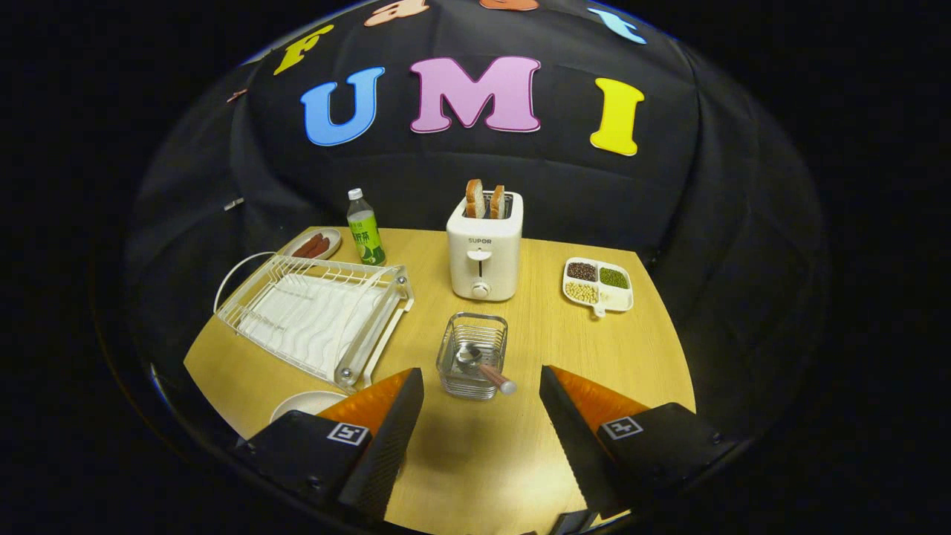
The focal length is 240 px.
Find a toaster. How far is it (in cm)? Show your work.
Position in the image: (484, 238)
Edges: (449, 242), (519, 247)
Size in the image = √((519 − 449)² + (247 − 242)²) = 70 px
Actual size ≈ 11.0 cm
Distance from the camera = focal length × actual size ÷ size in the image = 240 × 11.0 ÷ 70 = 37.7 cm
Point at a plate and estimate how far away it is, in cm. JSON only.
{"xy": [308, 402], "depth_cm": 23.6}
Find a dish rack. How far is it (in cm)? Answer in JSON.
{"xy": [315, 309], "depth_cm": 40.6}
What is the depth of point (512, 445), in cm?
22.2
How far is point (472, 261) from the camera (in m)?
0.38
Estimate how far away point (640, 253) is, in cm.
75.9
